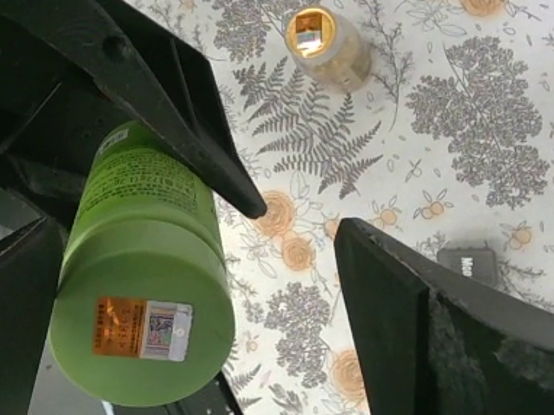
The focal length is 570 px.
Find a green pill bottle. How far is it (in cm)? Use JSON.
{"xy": [142, 321], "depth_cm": 14.9}
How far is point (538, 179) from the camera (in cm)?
40.5
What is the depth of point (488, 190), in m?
0.420
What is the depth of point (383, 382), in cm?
11.4
